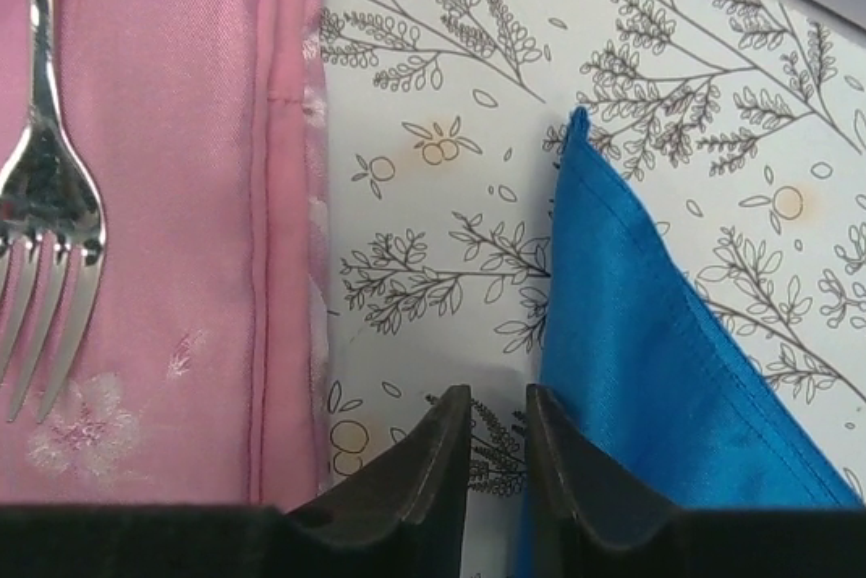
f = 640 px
1. How far are the gripper fingertips from the blue cloth at (648, 371)? Tell me briefly.
3.8 centimeters from the fingertips.
2. How far are the gripper fingertips from the napkin at (195, 395)? Tell me briefly.
6.6 centimeters from the fingertips.
3. How far are the gripper fingertips from the silver fork at (46, 201)? Tell me briefly.
10.6 centimeters from the fingertips.
